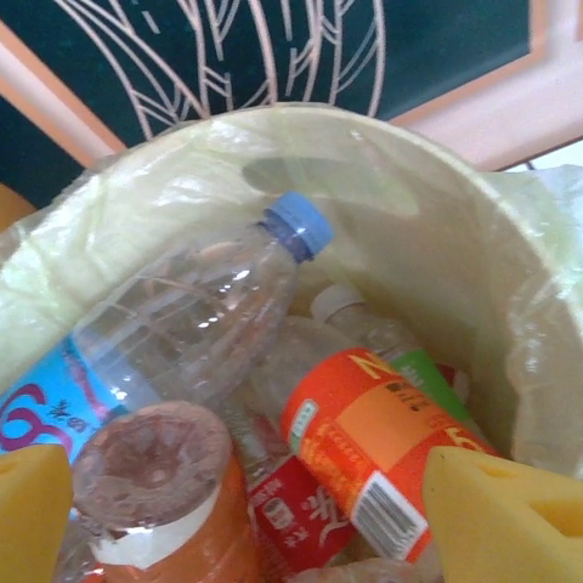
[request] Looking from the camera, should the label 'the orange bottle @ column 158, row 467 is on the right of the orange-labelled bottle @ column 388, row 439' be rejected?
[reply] yes
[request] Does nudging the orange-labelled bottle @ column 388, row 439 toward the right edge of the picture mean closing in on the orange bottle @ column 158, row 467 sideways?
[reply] no
